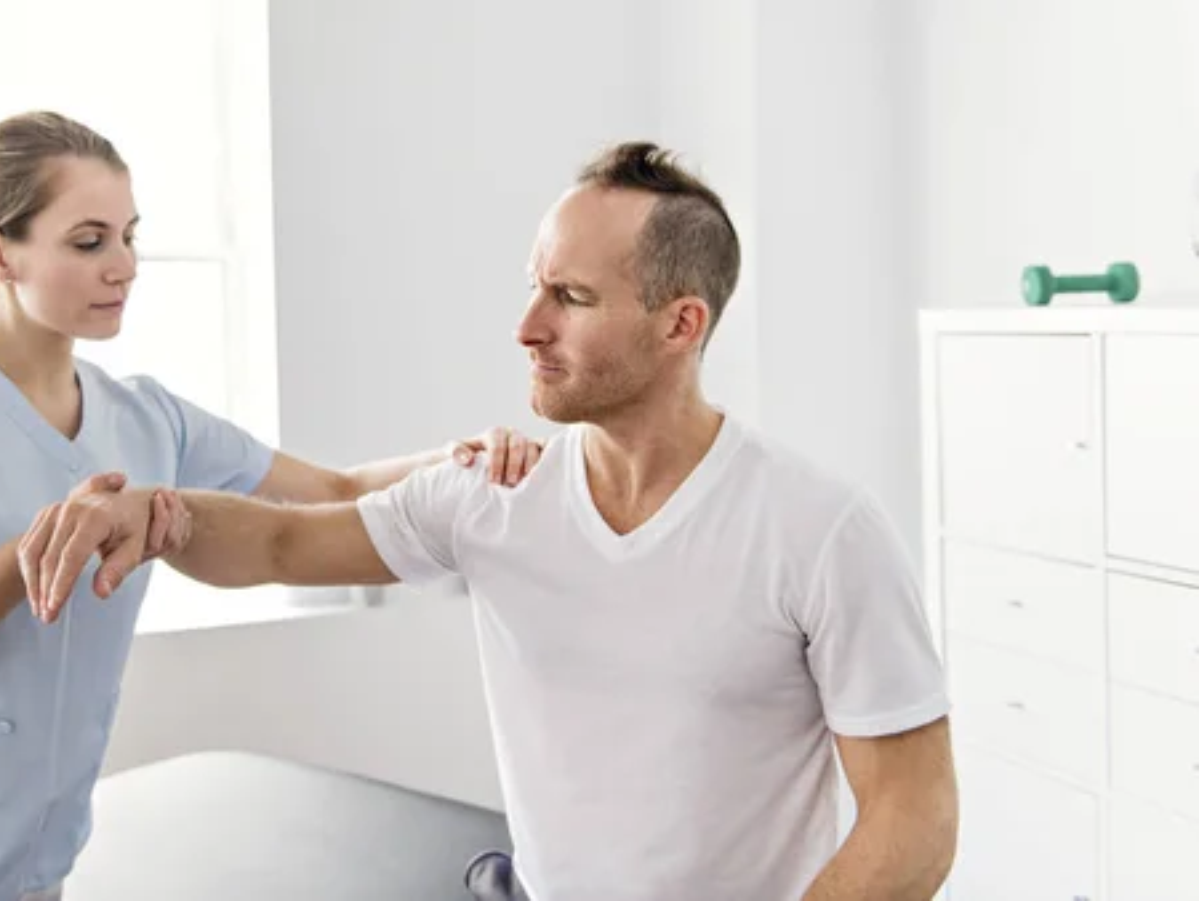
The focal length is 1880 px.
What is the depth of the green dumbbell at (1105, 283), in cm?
286.5
